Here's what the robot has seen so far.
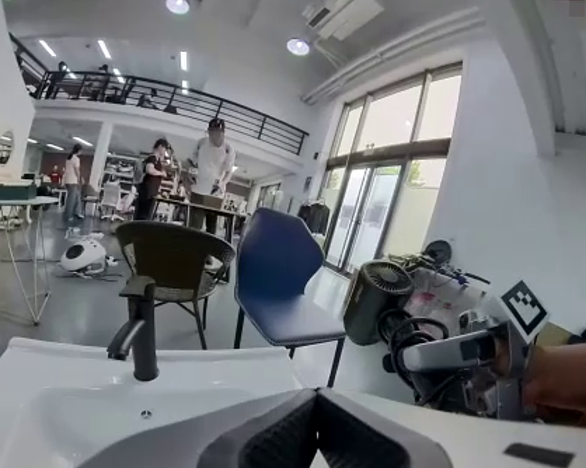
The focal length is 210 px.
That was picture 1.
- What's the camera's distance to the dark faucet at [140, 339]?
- 0.26 m
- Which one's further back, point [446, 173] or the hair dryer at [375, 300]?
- point [446, 173]
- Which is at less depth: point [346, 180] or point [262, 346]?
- point [262, 346]
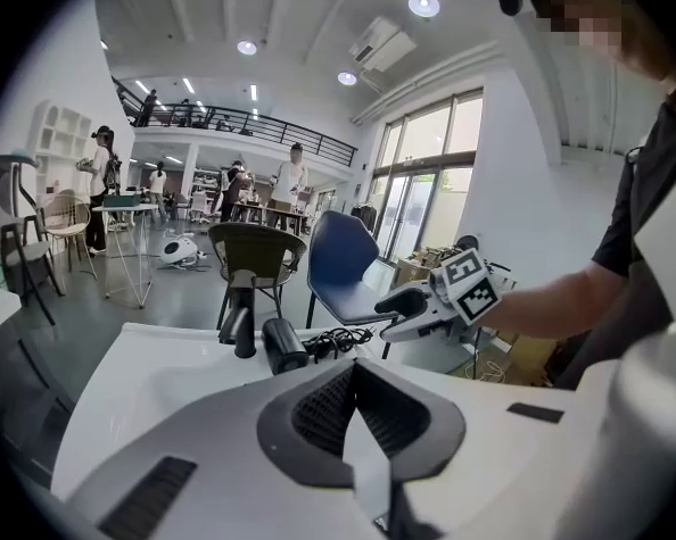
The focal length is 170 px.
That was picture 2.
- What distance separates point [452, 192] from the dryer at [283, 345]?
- 3.67 m
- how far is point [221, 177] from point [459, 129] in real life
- 4.91 m
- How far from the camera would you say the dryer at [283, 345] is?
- 0.30 m
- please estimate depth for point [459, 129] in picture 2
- 2.42 m
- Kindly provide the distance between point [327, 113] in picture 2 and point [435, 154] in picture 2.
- 4.02 m
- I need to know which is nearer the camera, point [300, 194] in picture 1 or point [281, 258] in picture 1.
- point [281, 258] in picture 1
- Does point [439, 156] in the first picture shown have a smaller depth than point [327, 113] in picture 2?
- yes
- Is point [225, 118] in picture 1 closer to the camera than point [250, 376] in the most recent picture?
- no
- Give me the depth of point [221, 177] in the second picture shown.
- 2.85 m
